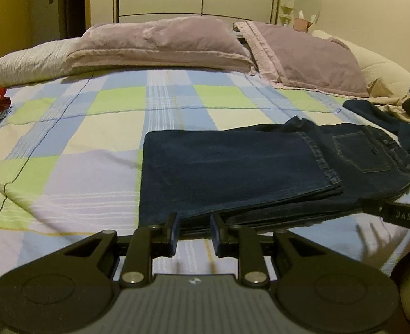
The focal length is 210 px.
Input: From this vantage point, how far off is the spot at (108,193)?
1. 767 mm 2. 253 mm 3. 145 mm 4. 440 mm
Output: 2. 253 mm
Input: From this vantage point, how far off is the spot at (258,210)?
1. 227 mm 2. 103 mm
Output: 1. 227 mm
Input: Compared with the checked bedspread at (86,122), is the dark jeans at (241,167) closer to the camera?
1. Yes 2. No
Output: 1. Yes
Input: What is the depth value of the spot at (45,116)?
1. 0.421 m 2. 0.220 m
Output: 1. 0.421 m
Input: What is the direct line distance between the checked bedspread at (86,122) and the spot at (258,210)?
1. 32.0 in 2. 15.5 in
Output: 2. 15.5 in
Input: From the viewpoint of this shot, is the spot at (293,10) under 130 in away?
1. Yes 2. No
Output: 1. Yes
